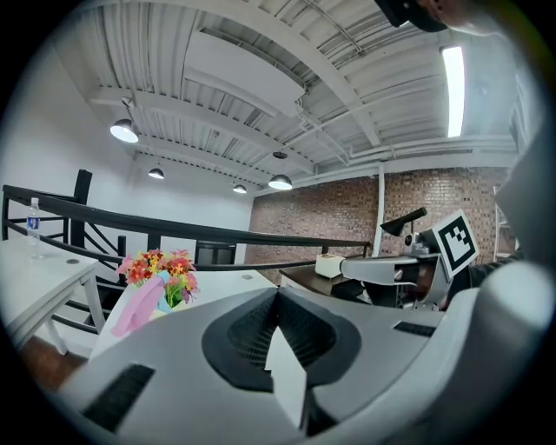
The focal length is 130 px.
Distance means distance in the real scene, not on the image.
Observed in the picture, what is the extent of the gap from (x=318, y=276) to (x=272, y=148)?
2.779m

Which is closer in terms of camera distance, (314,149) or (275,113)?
(275,113)

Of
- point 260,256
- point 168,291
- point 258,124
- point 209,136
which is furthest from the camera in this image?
point 260,256

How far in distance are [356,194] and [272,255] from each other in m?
3.189

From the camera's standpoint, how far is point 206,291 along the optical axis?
43.0cm

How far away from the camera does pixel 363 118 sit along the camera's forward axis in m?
1.461

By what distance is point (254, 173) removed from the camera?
14.959 ft

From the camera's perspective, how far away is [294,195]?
13.726ft

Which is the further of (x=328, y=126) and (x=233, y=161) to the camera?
(x=233, y=161)

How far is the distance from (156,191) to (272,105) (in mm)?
4702

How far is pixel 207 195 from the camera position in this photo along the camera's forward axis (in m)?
4.702

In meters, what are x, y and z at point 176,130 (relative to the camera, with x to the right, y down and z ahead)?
(-2.530, -2.283, 2.395)

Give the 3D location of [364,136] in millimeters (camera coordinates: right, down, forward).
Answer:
(1705, -1682, 2046)

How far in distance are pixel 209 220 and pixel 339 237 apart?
4.574 meters

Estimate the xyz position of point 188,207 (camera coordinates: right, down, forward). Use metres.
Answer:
(-3.322, -0.540, 4.282)

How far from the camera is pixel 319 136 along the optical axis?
2.193 meters

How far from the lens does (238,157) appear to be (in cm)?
386.6

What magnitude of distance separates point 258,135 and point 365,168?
2.460 meters

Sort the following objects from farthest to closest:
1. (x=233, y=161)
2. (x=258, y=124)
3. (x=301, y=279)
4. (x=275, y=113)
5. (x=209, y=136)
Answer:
(x=233, y=161) > (x=209, y=136) > (x=258, y=124) > (x=275, y=113) > (x=301, y=279)

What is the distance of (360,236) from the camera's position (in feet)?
8.123

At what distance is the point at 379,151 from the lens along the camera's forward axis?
83.67 inches

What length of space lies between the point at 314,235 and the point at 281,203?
180.0 cm

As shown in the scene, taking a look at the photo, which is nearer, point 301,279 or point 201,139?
point 301,279
